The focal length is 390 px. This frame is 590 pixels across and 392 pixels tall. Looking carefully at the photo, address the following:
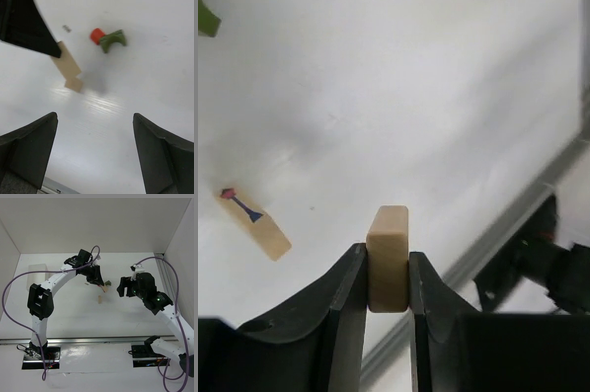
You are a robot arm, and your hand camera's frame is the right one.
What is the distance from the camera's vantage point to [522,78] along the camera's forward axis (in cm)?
45.2

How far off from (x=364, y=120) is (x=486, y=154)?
190mm

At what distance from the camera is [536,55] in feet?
1.500

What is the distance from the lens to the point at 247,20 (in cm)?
23.7

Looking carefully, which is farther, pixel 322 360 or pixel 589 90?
pixel 589 90

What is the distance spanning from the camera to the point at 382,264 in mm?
138

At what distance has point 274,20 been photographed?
248 millimetres

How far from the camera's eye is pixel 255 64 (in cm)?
24.8

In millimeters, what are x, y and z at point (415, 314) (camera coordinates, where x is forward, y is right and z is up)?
(85, 5, -26)

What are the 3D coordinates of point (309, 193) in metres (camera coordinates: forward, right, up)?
(0.306, -0.066, 0.002)

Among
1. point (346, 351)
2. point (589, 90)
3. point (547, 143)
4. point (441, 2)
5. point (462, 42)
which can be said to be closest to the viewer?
point (346, 351)

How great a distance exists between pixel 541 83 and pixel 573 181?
0.209 metres

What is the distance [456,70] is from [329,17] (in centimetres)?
14.5

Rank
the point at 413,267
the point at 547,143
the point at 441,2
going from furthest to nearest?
the point at 547,143 → the point at 441,2 → the point at 413,267

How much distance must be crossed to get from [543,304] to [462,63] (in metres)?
0.543

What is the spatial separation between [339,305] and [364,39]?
9.90 inches

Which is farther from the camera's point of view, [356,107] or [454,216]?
[454,216]

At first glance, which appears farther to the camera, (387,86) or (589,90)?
(589,90)

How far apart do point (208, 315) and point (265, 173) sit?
11.2 centimetres

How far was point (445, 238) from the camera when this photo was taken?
1.486 ft

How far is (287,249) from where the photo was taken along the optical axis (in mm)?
236

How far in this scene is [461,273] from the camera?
0.496 meters

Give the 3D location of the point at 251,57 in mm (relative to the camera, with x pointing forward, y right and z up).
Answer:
(246, -88, 86)
